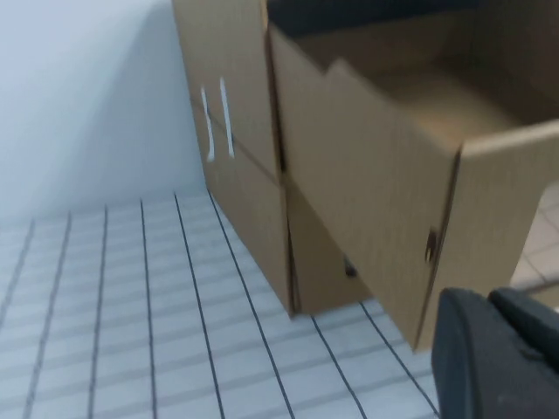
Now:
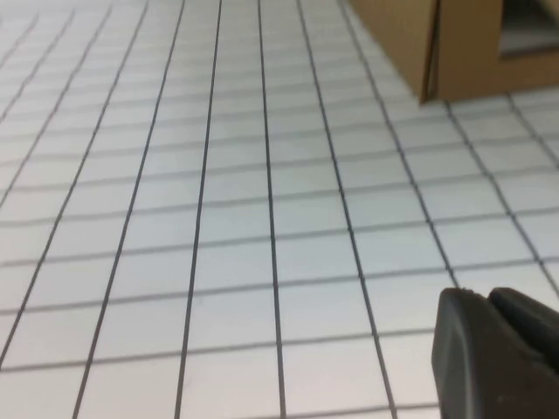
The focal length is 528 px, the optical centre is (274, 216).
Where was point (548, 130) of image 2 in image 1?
[396, 337]
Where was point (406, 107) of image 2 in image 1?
[280, 322]
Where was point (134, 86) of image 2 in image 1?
[22, 322]
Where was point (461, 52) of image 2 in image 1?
[316, 276]
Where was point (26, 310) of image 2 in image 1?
out of view
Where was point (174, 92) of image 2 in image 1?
[62, 324]
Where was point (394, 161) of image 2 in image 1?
[272, 384]
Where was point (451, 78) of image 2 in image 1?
[312, 296]
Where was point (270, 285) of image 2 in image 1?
out of view
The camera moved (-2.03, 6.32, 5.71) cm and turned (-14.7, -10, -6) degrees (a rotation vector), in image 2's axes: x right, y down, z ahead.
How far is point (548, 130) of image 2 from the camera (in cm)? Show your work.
Match in image 1: (396, 337)
Lens distortion: small
Without the rotation = (396, 337) rotated by (14.7, 10, 6) degrees = (486, 219)
Shift in y = 219 - 130 = 89 px
Pixels from centre = 219 - 216 = 3 px
Depth = (focal length * move down - pixels from centre * move ahead) / shift = (528 * 6.32 - 3 * 5.71) / 89 = (3336.96 - 17.13) / 89 = 3319.83 / 89 = 37.3 cm
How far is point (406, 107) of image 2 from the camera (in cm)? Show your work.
Match in image 1: (280, 322)
Lens distortion: small
Without the rotation = (280, 322) rotated by (14.7, 10, 6) degrees = (369, 191)
Shift in y = 191 - 107 = 84 px
Pixels from centre = 191 - 216 = -25 px
Depth = (focal length * move down - pixels from centre * move ahead) / shift = (528 * 6.32 - (-25) * 5.71) / 84 = (3336.96 - (-142.75)) / 84 = 3479.71 / 84 = 41.4 cm
